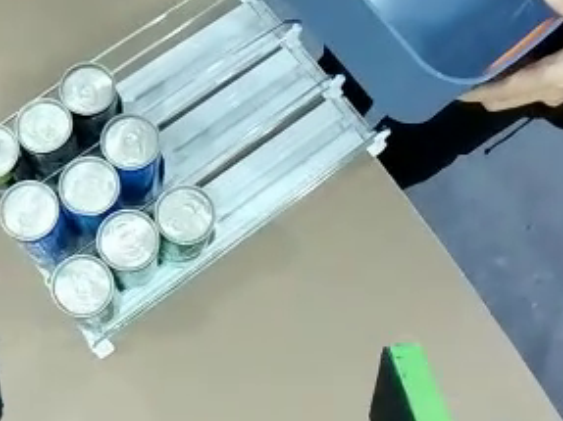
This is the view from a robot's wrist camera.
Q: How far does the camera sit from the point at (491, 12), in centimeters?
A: 55.0 cm
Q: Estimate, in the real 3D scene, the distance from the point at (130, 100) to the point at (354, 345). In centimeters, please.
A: 35.0 cm
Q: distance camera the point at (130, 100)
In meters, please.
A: 0.737 m
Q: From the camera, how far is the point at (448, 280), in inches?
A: 29.8 in
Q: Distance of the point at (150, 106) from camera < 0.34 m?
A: No
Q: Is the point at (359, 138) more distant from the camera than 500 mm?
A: Yes
